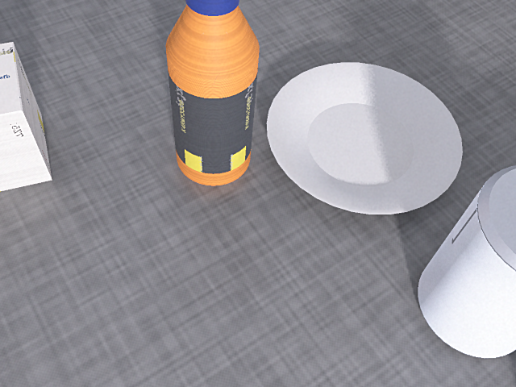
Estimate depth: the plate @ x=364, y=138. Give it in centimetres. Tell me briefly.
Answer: The camera is 43.8 cm from the plate @ x=364, y=138.
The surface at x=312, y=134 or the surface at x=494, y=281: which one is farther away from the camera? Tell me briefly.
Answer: Looks like the surface at x=312, y=134.
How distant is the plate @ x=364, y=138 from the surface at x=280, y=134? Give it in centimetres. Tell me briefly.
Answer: It comes to 7.0 cm.
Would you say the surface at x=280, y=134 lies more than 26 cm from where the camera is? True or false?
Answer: True
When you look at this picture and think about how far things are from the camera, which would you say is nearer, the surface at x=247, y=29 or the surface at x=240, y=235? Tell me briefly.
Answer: The surface at x=247, y=29, I think.
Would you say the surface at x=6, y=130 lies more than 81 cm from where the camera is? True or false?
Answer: False
